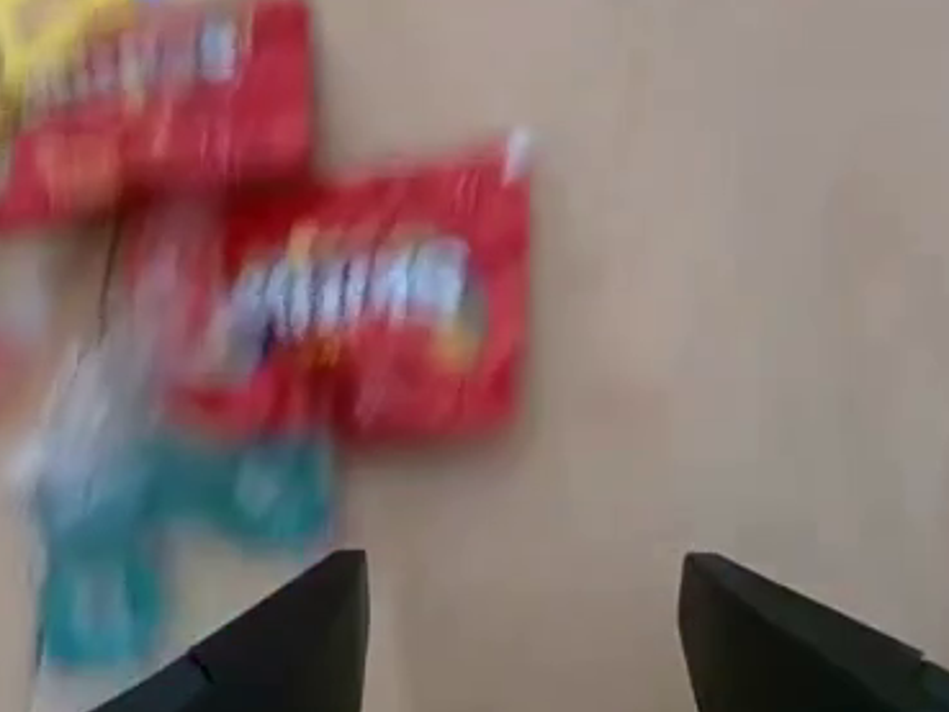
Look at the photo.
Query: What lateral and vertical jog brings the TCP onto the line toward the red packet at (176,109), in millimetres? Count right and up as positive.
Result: [-73, 59]
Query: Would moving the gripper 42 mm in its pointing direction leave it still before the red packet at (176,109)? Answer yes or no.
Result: yes
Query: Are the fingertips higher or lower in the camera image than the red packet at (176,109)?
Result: lower
